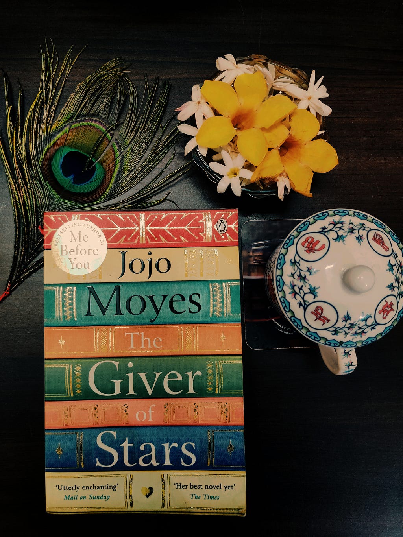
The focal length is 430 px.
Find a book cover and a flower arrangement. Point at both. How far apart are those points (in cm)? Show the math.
Book cover: at (142, 363), depth ≈ 29.6 cm
Flower arrangement: at (259, 126), depth ≈ 24.9 cm
Offset in the image plane ≈ 16.5 cm
Depth offset = 29.6 - 24.9 = 4.7 cm
Distance = √(offset in the image plane² + depth offset²) = √(16.5² + 4.7²) = 17.2 cm
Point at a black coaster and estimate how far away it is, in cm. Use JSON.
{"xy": [254, 288], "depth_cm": 29.9}
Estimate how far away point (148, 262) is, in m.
0.297
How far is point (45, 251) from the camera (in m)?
0.294
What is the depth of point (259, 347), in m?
0.296
